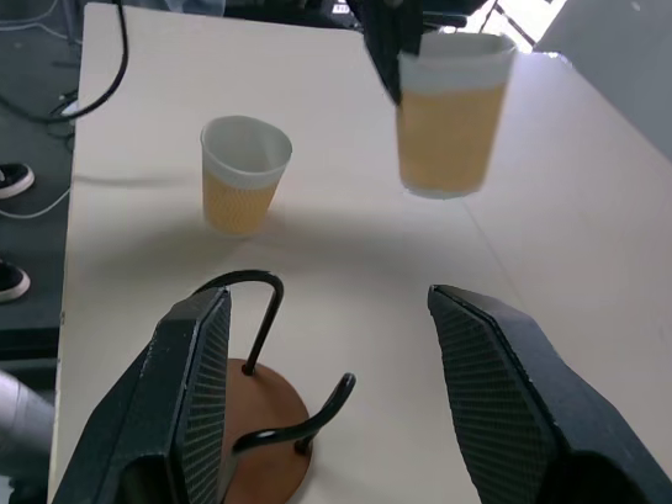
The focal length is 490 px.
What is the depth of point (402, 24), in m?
0.261
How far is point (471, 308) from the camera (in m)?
0.084
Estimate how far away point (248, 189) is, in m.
0.380
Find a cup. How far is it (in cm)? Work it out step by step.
Location: (248, 152)
Edges: (246, 117), (246, 234)
Size in the image = 234 - 117 = 117 px
Physical size: about 9.9 cm
Distance = focal length * physical size / size in the image = 490 * 9.9 / 117 = 41.5 cm
